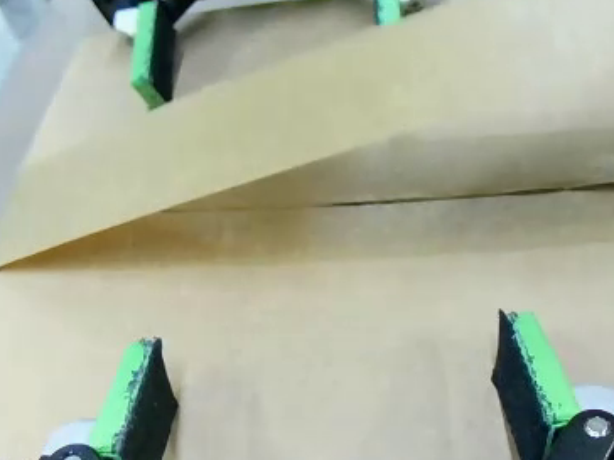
depth of the spot at 343,317
[a] 0.162 m [b] 0.333 m
-> a
From the camera's viewpoint, is the spot at 430,411 closer in than the spot at 559,228?
[a] Yes [b] No
-> a
Please tell me the depth of the spot at 270,334 as seen from the camera.
[a] 0.162 m [b] 0.080 m
-> a
Check which of the spot at 582,347 and the spot at 538,395 is farther from the camera.
[a] the spot at 582,347 [b] the spot at 538,395
-> a
